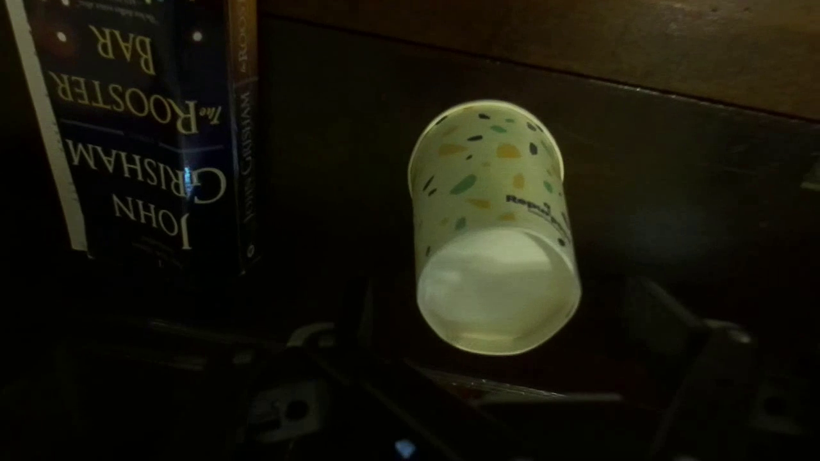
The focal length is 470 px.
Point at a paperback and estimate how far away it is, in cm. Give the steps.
Position in the image: (148, 127)
Endpoints: (45, 146), (253, 146)
Span in pixels = 253 − 45 = 208 px
True span ≈ 11.2 cm
Distance from the camera = focal length × true span ÷ span in pixels = 470 × 11.2 ÷ 208 = 25.3 cm
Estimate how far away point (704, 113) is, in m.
0.247
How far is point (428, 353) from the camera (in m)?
0.351
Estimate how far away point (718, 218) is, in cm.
27.7
